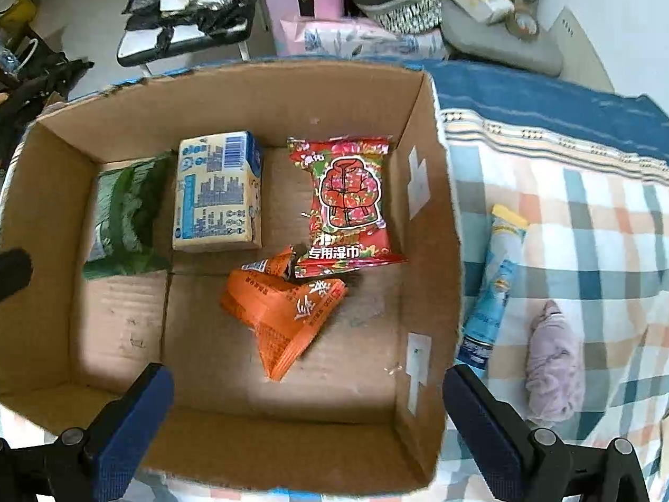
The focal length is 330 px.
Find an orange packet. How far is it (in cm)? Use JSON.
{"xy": [284, 314], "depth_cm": 20.2}
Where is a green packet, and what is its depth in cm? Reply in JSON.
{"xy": [131, 192], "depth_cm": 23.2}
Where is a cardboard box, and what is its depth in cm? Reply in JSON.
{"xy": [67, 344], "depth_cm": 25.7}
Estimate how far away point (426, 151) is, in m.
0.182
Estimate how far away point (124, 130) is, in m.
0.232
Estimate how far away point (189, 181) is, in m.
0.229
